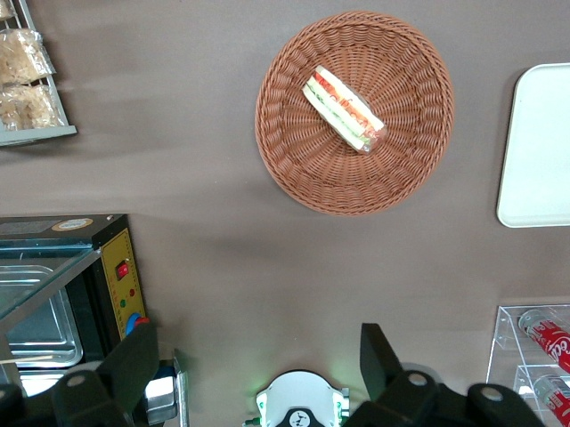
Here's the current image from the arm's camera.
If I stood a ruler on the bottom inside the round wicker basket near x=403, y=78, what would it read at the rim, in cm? 4.6 cm
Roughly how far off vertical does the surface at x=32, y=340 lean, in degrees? 85 deg
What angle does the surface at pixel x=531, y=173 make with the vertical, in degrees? 89 deg
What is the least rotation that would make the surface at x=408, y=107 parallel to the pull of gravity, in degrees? 90 deg
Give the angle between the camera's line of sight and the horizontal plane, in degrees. 72 deg
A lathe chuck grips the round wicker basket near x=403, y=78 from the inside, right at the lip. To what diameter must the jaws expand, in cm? 27.3 cm
